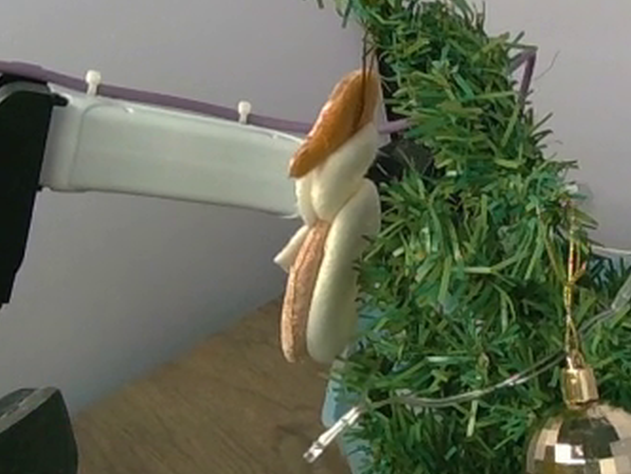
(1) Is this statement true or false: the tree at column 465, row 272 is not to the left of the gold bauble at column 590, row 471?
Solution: False.
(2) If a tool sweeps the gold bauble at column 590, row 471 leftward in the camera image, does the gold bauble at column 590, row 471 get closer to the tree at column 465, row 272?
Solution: Yes.
